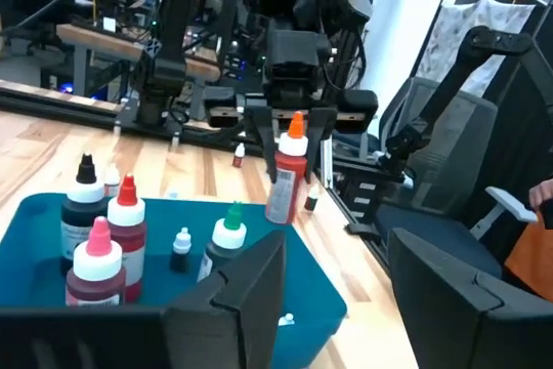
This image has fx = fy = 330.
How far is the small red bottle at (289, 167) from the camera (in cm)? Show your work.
Actual size: about 2.9 cm
Opposite edges: (276, 165), (305, 170)
Size in the image = sqrt((305 - 276)^2 + (170 - 165)^2) = 29 px
Depth = focal length * actual size / size in the image = 330 * 2.9 / 29 = 33.0 cm
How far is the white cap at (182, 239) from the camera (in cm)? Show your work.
Actual size: about 2.7 cm
Opposite edges: (182, 228), (182, 253)
Size in the image = 253 - 228 = 25 px
Depth = focal length * actual size / size in the image = 330 * 2.7 / 25 = 35.6 cm
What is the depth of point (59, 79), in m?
2.519
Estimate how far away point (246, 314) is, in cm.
6.3
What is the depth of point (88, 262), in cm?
21.2
